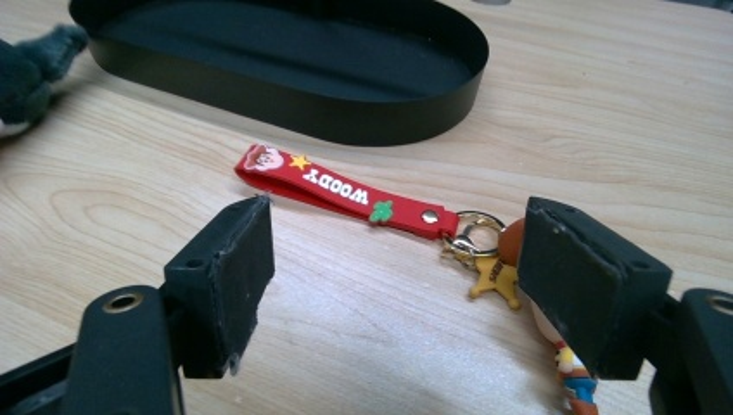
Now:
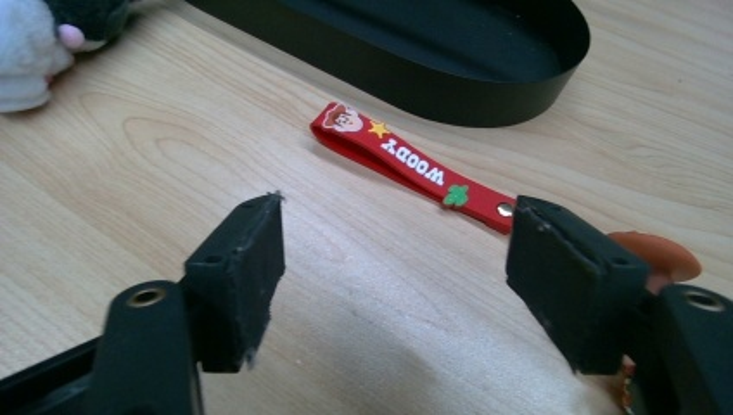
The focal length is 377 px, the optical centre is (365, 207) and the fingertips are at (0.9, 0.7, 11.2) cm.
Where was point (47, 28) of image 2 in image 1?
out of view
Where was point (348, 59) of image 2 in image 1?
[266, 102]
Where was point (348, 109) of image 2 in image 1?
[268, 148]
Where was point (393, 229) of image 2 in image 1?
[324, 253]
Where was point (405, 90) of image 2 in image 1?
[323, 122]
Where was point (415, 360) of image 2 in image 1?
[355, 377]
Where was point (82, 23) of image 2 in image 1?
[1, 110]
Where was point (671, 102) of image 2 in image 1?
[578, 94]
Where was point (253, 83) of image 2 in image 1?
[180, 139]
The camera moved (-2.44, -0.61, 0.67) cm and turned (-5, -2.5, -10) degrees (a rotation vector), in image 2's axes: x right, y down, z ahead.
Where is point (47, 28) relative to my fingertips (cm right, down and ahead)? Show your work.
In image 1: out of view, so can't triangulate
Depth ≈ 16.7 cm
Right of the camera = (x - centre x) · depth / focal length = (47 - 365) · 16.7 / 377 = -14.1 cm
Down from the camera = (y - centre y) · depth / focal length = (28 - 207) · 16.7 / 377 = -7.9 cm
From the fingertips = (right, down, depth) - fingertips = (-14.1, -7.9, 16.7) - (0.9, 0.7, 11.2) = (-15.0, -8.6, 5.5) cm
Between the fingers? no
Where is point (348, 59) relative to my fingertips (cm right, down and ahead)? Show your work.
In image 1: (266, 102)
Lens distortion: small
Corrected for the turn = (266, 102) rotated by (5, 2.5, 10) degrees = (304, 52)
Disparity in x = 304 - 348 = -44 px
Pixels from centre = 304 - 365 = -61 px
Depth = (focal length · move right - pixels from centre · move ahead) / disparity = (377 · (-2.44) - (-61) · 0.67) / (-44) = (-919.88 - (-40.87)) / (-44) = -879.01 / (-44) = 20.0 cm
Right of the camera = (x - centre x) · depth / focal length = (348 - 365) · 20.0 / 377 = -0.9 cm
Down from the camera = (y - centre y) · depth / focal length = (59 - 207) · 20.0 / 377 = -7.9 cm
From the fingertips = (right, down, depth) - fingertips = (-0.9, -7.9, 20.0) - (0.9, 0.7, 11.2) = (-1.8, -8.6, 8.8) cm
Between the fingers? no
